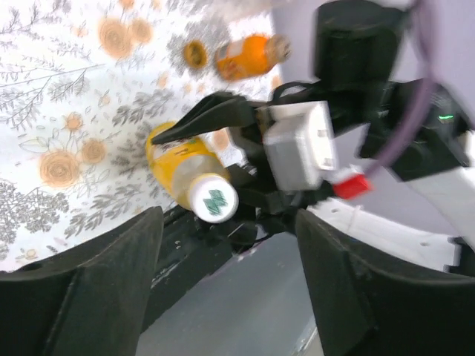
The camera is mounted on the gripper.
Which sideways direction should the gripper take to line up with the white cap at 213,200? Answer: left
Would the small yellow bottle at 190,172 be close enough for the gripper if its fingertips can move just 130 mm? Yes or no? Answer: yes
